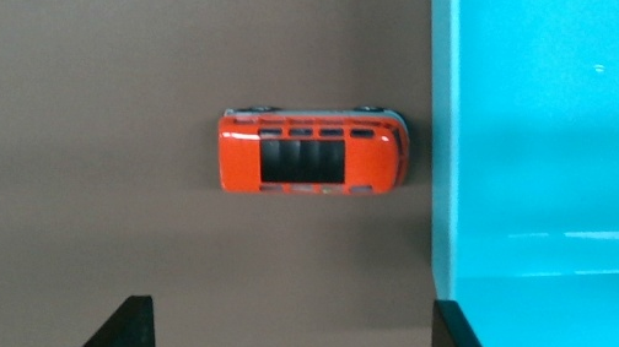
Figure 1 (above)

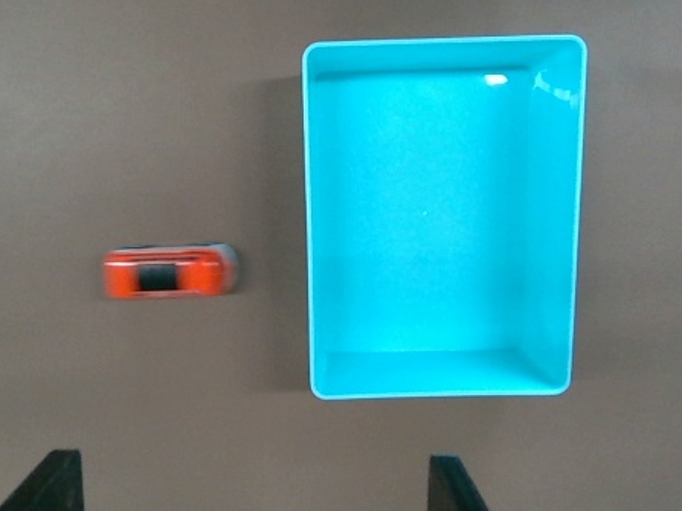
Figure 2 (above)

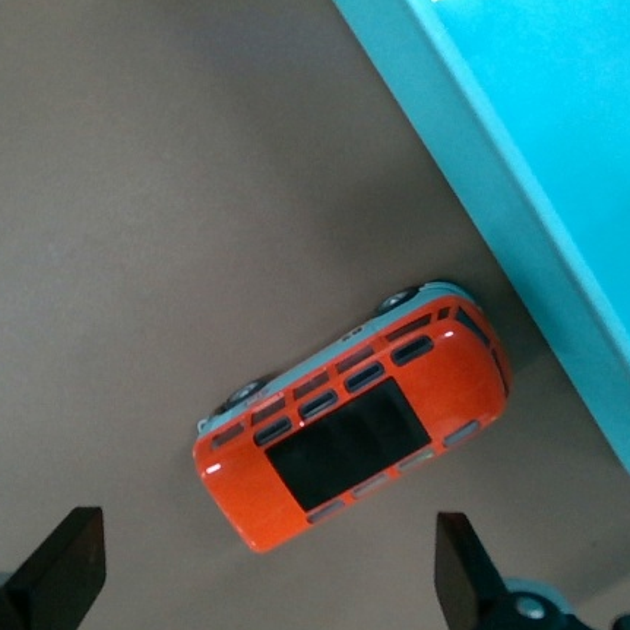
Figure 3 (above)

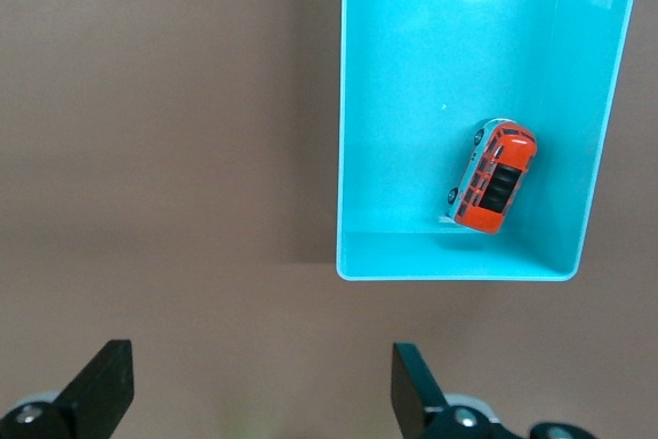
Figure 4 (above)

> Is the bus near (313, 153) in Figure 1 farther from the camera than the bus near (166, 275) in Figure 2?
no
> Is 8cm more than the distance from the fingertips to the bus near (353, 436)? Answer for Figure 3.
yes
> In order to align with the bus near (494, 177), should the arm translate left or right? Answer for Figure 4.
right
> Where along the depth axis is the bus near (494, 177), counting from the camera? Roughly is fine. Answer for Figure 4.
roughly 46cm
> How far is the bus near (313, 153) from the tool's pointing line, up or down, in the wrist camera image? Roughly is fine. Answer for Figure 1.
up 4cm
